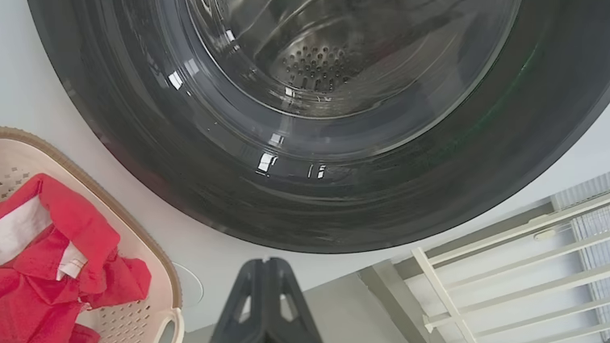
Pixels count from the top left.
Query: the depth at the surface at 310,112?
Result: It's roughly 17.6 inches from the lens.
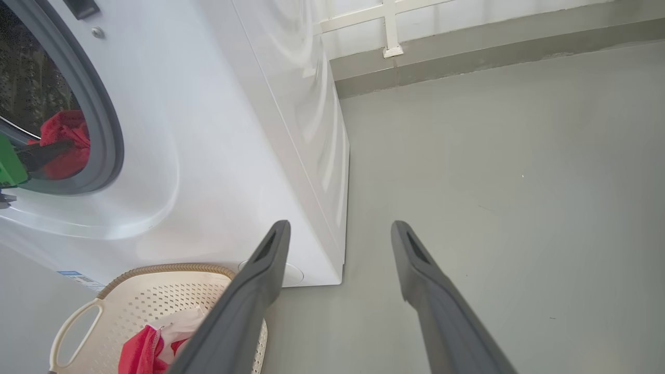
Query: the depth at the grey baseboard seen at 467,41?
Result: It's roughly 35.6 inches from the lens.
